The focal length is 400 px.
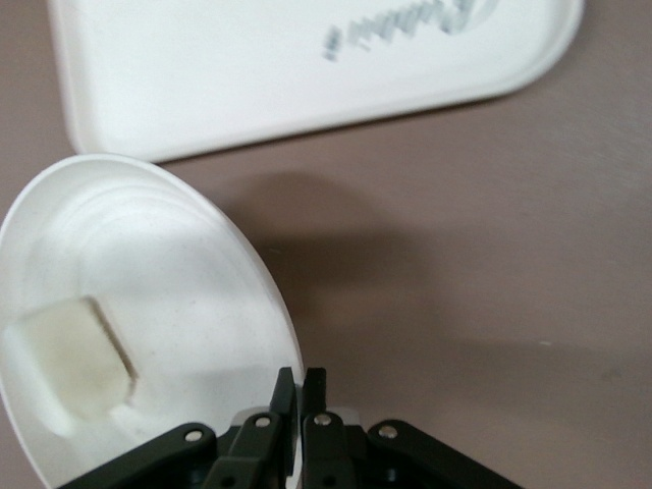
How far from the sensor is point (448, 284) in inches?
7.90

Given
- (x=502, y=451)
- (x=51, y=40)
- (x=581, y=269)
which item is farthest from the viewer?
(x=51, y=40)

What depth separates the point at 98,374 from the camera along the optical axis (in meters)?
0.215

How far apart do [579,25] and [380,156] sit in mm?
102

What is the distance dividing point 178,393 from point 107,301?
63 mm

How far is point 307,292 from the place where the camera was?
23.0cm

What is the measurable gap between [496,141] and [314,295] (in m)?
0.126

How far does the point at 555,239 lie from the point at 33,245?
25.6 cm

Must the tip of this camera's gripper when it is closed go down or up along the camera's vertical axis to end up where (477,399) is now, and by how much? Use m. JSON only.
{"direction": "down", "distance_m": 0.019}

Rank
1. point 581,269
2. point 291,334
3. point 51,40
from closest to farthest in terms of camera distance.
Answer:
point 291,334 → point 581,269 → point 51,40

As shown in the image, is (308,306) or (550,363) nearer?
(550,363)

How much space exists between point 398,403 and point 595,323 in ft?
0.346

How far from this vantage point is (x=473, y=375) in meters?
0.201

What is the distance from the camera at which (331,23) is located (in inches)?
8.04

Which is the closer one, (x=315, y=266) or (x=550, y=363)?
(x=550, y=363)

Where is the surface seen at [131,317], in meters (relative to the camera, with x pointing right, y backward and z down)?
(-0.104, -0.207, 0.038)

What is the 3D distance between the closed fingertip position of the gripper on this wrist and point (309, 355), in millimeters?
71

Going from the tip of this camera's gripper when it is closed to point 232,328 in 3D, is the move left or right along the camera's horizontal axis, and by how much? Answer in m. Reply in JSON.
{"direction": "left", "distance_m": 0.033}

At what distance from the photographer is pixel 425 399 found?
0.693ft

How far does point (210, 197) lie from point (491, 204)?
6.49 inches

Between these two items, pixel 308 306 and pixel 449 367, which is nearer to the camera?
pixel 449 367

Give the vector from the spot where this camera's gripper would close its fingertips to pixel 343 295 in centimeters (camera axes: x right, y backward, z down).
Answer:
(1.9, -5.8, -3.2)

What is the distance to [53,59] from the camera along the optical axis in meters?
0.288

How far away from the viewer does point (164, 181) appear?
161 millimetres

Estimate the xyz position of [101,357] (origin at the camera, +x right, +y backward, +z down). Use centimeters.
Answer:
(-12.5, -21.6, 6.1)

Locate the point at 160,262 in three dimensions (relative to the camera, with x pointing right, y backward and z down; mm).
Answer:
(-81, -189, 8)

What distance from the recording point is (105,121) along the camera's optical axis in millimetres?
271
